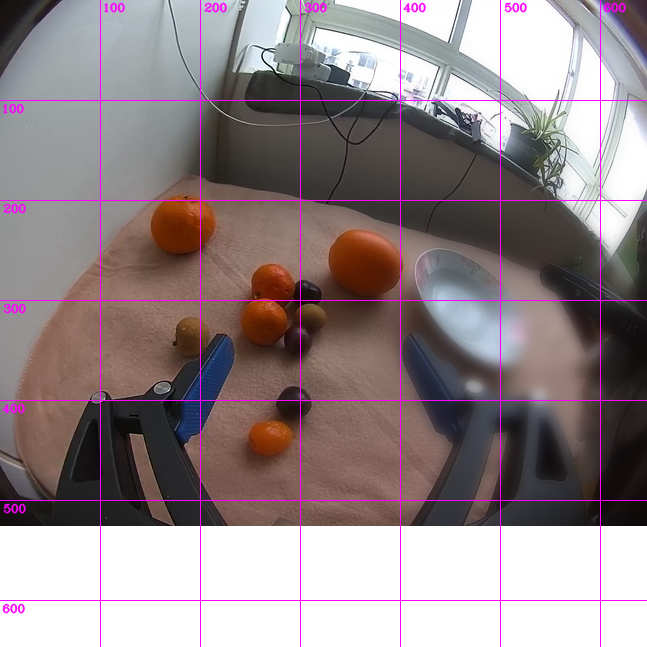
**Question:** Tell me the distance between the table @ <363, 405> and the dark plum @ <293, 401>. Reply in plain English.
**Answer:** My estimate is 58 millimeters.

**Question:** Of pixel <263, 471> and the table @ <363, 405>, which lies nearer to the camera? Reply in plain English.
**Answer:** Pretty sure it's pixel <263, 471>.

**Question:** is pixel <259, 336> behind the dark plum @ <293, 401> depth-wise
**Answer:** yes

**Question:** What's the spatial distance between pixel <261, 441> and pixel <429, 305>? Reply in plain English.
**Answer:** Somewhere around 210 millimeters.

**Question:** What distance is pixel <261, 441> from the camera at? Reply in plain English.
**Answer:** It's roughly 119 millimeters from the lens.

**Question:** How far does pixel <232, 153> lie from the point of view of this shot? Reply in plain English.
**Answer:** The depth is 467 millimeters.

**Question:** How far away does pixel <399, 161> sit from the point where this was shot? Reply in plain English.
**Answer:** I'd say 450 millimeters.

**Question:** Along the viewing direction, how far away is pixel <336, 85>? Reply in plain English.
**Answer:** Close to 372 millimeters.

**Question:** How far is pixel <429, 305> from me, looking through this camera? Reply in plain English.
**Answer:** It's roughly 248 millimeters from the lens.

